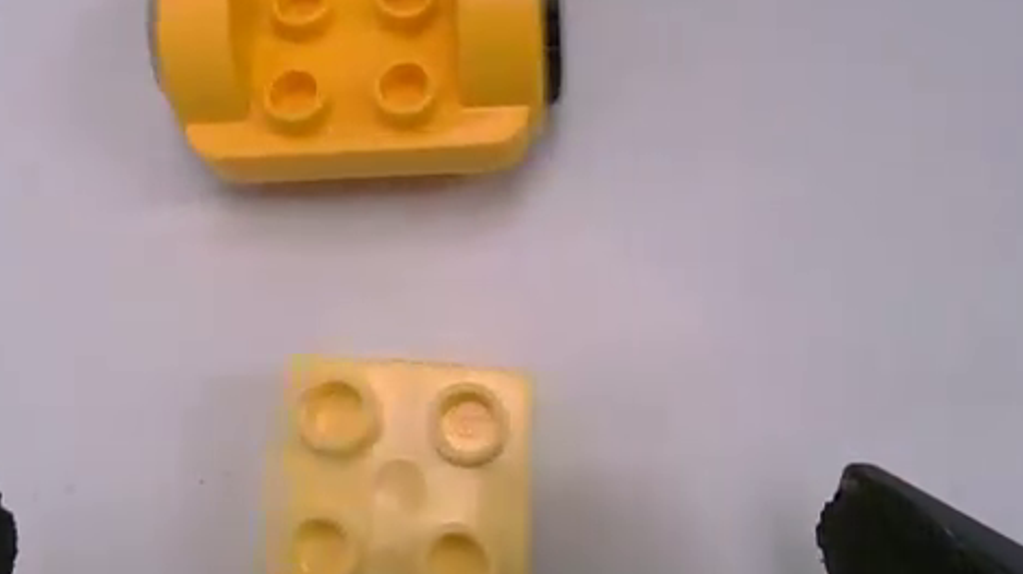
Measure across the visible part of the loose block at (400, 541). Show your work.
Physical size ≈ 3.1 cm
Opposite edges: (268, 537), (529, 545)
Size in the image = √((529 − 268)² + (545 − 537)²) = 261 px
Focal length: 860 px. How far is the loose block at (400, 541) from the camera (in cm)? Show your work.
Distance = focal length × physical size / size in the image = 860 × 3.1 / 261 = 10.2 cm
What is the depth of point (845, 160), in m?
0.132
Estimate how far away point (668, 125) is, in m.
0.138
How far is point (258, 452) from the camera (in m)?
0.127
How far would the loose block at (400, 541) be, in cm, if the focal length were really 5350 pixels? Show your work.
Distance = focal length × physical size / size in the image = 5350 × 3.1 / 261 = 63.5 cm
